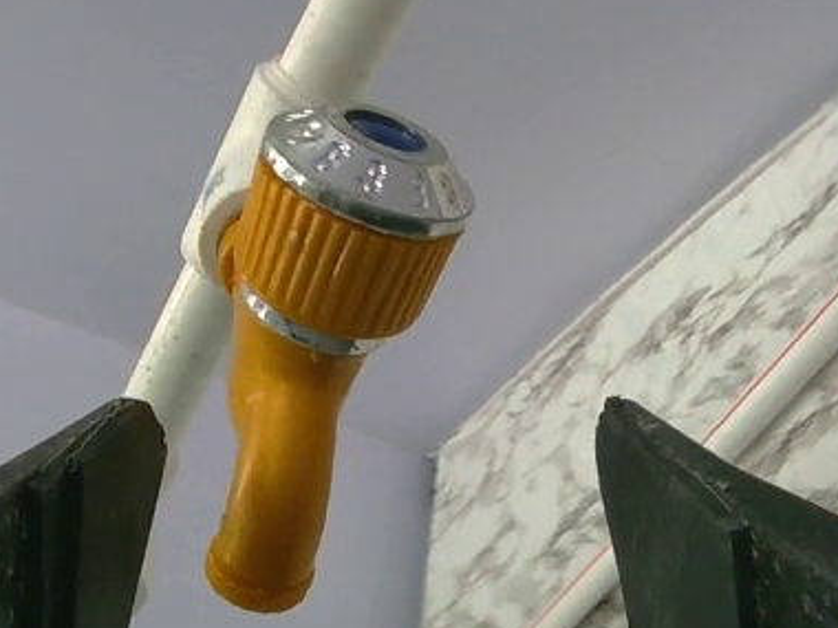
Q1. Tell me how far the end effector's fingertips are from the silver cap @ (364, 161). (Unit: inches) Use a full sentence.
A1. The straight-line distance between the gripper tips and the silver cap @ (364, 161) is 1.8 inches.

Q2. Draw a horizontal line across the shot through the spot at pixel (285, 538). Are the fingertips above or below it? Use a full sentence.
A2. The fingertips appear above the spot at pixel (285, 538) in the shot.

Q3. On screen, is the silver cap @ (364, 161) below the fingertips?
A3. No.

